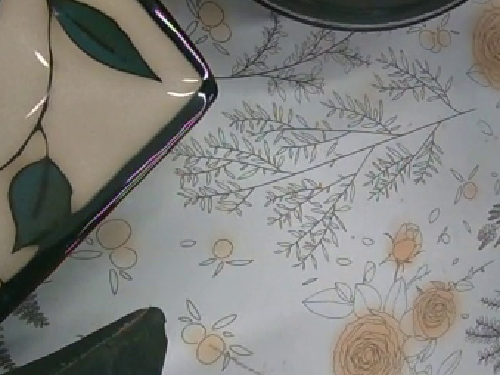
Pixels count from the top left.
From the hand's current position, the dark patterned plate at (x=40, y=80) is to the left.
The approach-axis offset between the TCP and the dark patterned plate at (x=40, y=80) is 7.3 cm.
